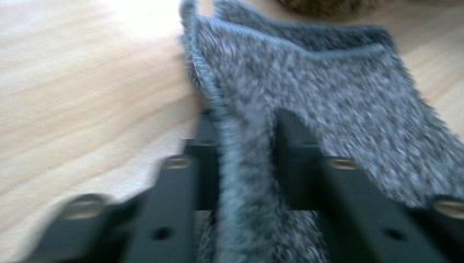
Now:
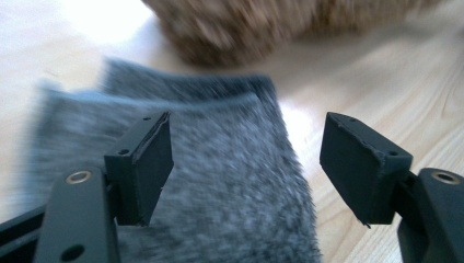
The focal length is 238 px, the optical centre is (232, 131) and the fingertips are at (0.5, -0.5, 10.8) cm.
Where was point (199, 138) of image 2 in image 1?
[328, 88]
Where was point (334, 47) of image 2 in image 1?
[446, 7]
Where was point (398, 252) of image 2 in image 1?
out of view
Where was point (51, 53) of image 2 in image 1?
out of view
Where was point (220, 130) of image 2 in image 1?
[348, 81]
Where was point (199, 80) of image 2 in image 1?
[310, 29]
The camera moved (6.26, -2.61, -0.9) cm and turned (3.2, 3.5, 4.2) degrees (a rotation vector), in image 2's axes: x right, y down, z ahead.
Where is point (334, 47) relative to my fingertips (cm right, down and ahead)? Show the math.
Match in image 1: (446, 7)
Lens distortion: small
Without the rotation = (446, 7) rotated by (-3.2, -3.5, -4.2) degrees = (407, 15)
Disparity in x = 407 - 334 = 73 px
Pixels from centre = 407 - 232 = 175 px
Depth = (focal length * move right - pixels from centre * move ahead) / disparity = (238 * 6.26 - 175 * (-0.9)) / 73 = (1489.88 - (-157.5)) / 73 = 1647.38 / 73 = 22.6 cm
Right of the camera = (x - centre x) * depth / focal length = (334 - 232) * 22.6 / 238 = 9.7 cm
Down from the camera = (y - centre y) * depth / focal length = (47 - 131) * 22.6 / 238 = -8.0 cm
From the fingertips = (right, down, depth) - fingertips = (9.7, -8.0, 22.6) - (0.5, -0.5, 10.8) = (9.2, -7.5, 11.8) cm
Would the fingertips close on that exact spot? no
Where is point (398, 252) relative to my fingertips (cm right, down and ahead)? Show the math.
Match in image 1: out of view, so can't triangulate
Depth: about 13.6 cm
Right of the camera = (x - centre x) * depth / focal length = (398 - 232) * 13.6 / 238 = 9.5 cm
Down from the camera = (y - centre y) * depth / focal length = (252 - 131) * 13.6 / 238 = 6.9 cm
From the fingertips = (right, down, depth) - fingertips = (9.5, 6.9, 13.6) - (0.5, -0.5, 10.8) = (9.0, 7.4, 2.8) cm
Would the fingertips close on that exact spot? no
